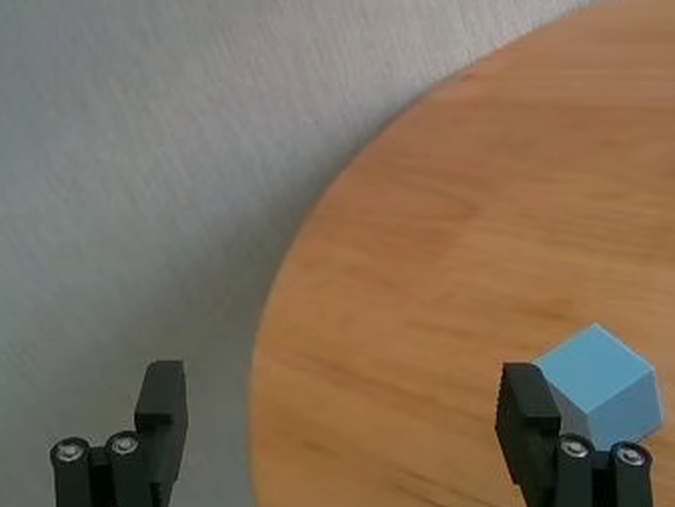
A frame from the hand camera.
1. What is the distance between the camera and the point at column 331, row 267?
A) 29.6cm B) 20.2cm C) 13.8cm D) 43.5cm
D
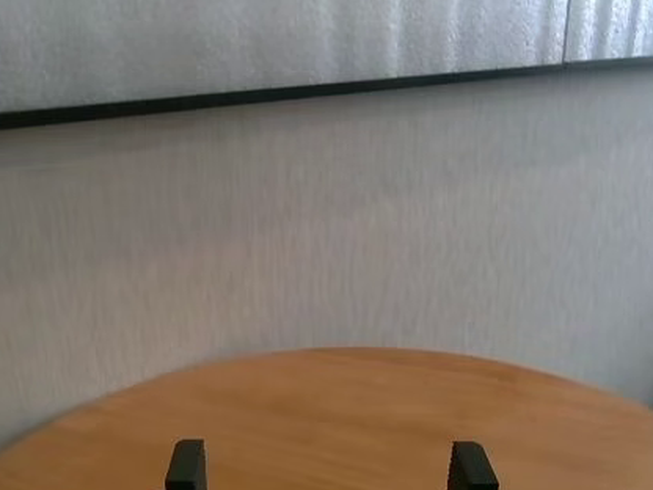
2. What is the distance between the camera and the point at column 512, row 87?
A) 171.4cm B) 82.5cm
B
